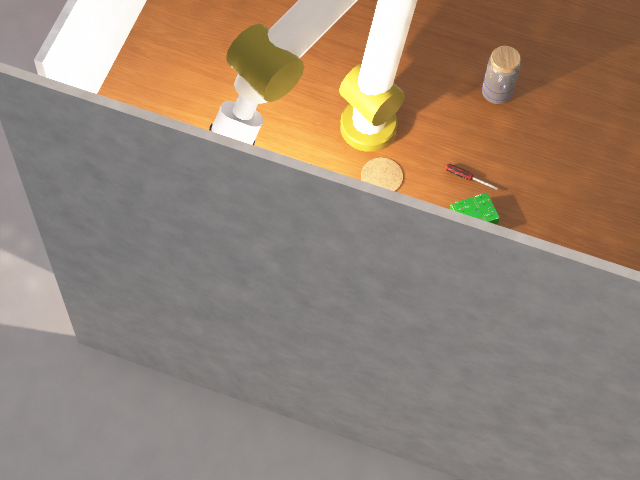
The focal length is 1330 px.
camera range to the jar at (x=501, y=74) (cm): 307
estimated depth of the coaster at (x=382, y=173) (cm): 308
sensor-to-screwdriver at (x=465, y=175) distance (cm): 307
depth reading for the spot at (x=381, y=89) (cm): 294
camera range to the spot at (x=84, y=269) (cm): 325
the jar at (x=501, y=74) to the screwdriver at (x=465, y=175) dist (cm): 25
